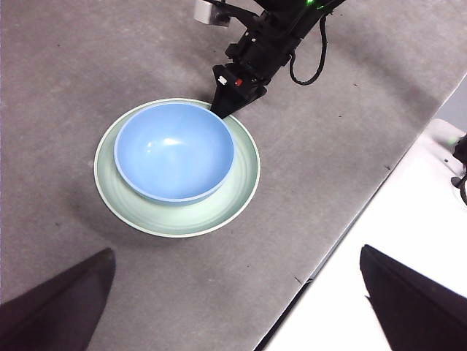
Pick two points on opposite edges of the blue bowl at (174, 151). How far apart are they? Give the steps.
Actual size ≈ 14.3 cm
Edge pixels: (115, 146), (233, 159)
Size in pixels = √((233 - 115)² + (159 - 146)²) = 119 px
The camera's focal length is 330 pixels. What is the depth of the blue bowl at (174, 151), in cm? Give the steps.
Distance = focal length × actual size / size in pixels = 330 × 14.3 / 119 = 39.7 cm
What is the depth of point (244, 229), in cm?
40.5
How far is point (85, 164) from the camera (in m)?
0.42
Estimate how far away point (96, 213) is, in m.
0.39
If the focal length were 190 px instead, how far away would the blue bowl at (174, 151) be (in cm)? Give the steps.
Distance = focal length × actual size / size in pixels = 190 × 14.3 / 119 = 22.8 cm
